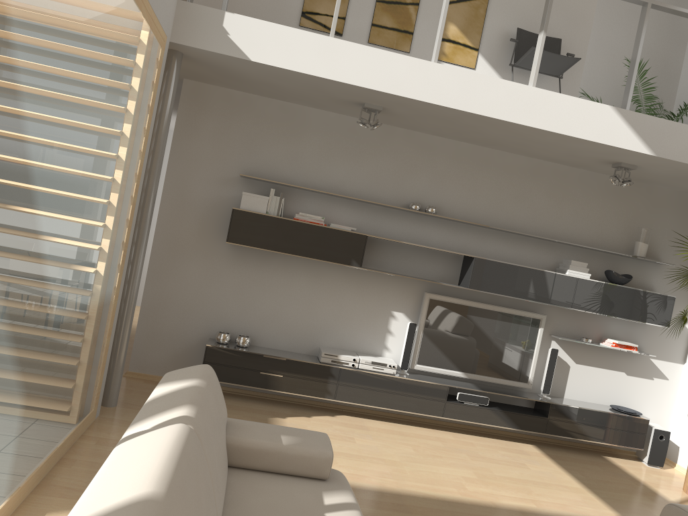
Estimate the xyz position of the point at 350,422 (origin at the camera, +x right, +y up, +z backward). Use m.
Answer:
(0.06, -1.45, -5.28)

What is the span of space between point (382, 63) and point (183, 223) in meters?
2.26

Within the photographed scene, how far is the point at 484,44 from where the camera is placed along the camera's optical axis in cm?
561

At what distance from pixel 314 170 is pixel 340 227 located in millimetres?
629

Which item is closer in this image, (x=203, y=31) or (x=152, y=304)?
(x=203, y=31)

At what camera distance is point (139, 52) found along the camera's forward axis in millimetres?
3470

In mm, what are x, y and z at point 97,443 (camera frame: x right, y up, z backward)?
(-1562, -1174, -3779)

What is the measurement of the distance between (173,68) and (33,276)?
7.89ft

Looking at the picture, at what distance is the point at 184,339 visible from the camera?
539 centimetres

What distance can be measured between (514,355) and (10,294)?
4.57 m

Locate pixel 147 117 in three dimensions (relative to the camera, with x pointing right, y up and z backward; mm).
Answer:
(-1313, 941, -3982)

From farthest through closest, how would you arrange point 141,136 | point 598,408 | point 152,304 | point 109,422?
point 598,408, point 152,304, point 109,422, point 141,136

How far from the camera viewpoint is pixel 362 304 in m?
5.59

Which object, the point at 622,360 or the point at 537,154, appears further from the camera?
the point at 622,360

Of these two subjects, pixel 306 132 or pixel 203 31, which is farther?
pixel 306 132

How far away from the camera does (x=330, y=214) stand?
5.51m

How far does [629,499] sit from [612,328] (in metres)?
1.77

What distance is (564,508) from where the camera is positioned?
13.9 ft

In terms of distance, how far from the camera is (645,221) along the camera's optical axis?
5.92 meters

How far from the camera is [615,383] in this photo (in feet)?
19.6

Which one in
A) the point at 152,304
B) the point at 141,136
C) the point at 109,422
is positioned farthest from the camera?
the point at 152,304

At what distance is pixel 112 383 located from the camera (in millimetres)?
4451

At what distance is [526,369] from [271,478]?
367 centimetres
